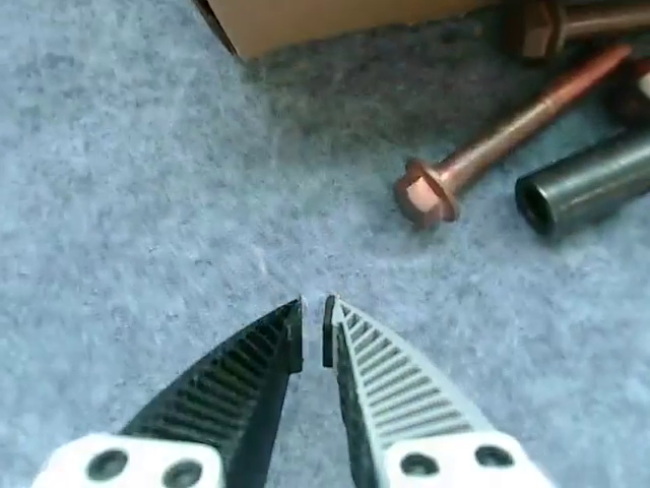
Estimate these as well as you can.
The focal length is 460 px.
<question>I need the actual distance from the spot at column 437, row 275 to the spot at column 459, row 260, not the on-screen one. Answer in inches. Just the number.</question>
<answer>0.3</answer>
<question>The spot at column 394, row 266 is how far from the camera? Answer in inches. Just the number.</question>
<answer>5.1</answer>
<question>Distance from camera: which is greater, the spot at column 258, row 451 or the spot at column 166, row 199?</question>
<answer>spot at column 166, row 199</answer>
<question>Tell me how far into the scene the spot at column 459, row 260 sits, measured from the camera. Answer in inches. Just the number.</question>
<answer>5.1</answer>
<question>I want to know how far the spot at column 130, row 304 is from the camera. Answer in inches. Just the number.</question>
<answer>5.3</answer>
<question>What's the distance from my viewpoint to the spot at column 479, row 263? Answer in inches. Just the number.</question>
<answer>5.1</answer>
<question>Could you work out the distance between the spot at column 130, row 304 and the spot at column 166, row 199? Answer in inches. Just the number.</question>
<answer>1.3</answer>
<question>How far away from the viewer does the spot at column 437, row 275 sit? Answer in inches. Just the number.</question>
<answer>5.1</answer>
